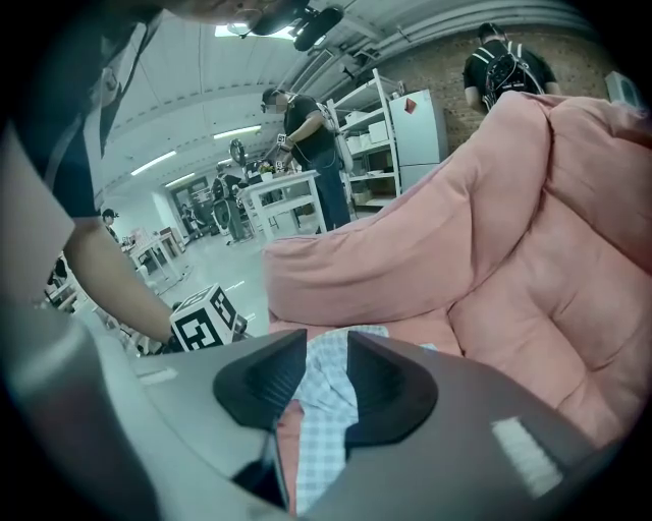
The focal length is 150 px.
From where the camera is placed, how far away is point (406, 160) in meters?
1.635

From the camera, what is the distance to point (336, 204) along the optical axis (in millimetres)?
1502

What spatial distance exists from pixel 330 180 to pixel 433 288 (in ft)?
4.516

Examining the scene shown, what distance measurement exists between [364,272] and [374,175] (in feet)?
7.520

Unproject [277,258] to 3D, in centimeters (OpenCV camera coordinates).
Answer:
(-10.0, 0.7, 28.7)

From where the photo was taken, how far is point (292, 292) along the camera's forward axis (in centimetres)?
28.1

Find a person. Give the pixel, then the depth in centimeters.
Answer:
(305,126), 100.7 centimeters

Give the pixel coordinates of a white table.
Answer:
(277, 193)

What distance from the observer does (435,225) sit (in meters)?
0.232

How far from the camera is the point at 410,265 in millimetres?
244

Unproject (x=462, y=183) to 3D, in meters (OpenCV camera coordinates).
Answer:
(0.237, -0.128, 0.208)

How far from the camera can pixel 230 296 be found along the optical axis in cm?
124.6

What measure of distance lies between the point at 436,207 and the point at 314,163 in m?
1.323

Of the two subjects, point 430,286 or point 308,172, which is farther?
point 308,172

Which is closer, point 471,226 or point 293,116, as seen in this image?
point 471,226

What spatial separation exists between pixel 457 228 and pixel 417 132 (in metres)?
1.956

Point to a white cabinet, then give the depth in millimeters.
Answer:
(420, 126), 1288 millimeters

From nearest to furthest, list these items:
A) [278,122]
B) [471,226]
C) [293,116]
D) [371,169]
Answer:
[471,226], [293,116], [371,169], [278,122]

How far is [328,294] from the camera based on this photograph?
0.263 metres

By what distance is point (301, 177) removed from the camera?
1.191 metres
